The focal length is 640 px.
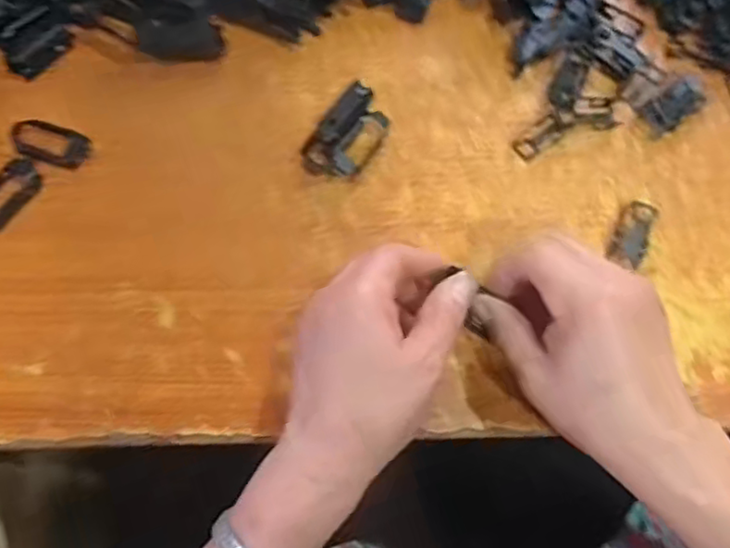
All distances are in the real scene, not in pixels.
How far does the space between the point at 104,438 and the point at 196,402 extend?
0.05 meters

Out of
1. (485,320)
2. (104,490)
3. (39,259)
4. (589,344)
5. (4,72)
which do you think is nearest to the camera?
(589,344)

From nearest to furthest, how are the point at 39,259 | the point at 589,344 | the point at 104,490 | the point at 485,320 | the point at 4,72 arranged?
the point at 589,344
the point at 485,320
the point at 39,259
the point at 4,72
the point at 104,490

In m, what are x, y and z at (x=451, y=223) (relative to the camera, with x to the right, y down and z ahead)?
(0.054, -0.032, 0.401)

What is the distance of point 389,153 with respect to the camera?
412 millimetres

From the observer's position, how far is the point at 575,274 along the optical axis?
0.982 ft

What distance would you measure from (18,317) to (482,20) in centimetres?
36.0

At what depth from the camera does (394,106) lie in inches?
16.65

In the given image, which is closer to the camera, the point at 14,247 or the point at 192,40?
the point at 14,247

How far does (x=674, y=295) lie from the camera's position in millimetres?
389

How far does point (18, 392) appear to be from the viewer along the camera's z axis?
35.8 cm

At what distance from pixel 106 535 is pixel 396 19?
44.7 cm

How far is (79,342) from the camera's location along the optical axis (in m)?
0.37

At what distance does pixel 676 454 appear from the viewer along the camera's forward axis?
0.938 feet

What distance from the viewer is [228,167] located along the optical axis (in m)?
0.41

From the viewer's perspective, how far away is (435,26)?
0.45m

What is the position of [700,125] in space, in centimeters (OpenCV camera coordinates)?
(22.5, -10.0, 42.6)

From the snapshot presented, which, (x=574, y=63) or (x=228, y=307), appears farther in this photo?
(x=574, y=63)

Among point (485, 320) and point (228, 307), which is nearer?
point (485, 320)

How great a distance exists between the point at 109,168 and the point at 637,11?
0.38 metres

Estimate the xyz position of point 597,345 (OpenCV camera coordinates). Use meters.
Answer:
(0.107, 0.033, 0.292)

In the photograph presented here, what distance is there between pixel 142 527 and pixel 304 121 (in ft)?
1.20

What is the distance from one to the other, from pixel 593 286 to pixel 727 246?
0.17 meters
